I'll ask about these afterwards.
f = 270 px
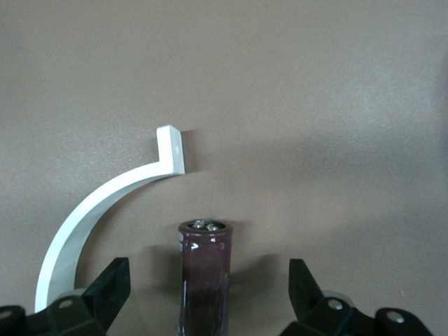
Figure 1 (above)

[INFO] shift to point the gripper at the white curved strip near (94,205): Left by 6 centimeters, then up by 5 centimeters.
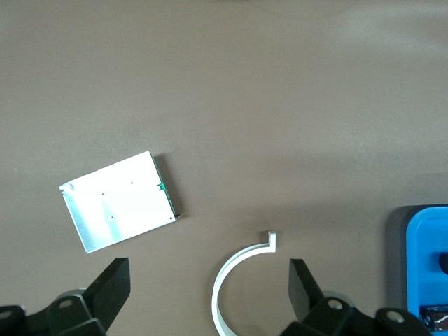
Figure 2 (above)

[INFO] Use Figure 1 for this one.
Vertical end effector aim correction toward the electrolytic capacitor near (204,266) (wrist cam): Up.
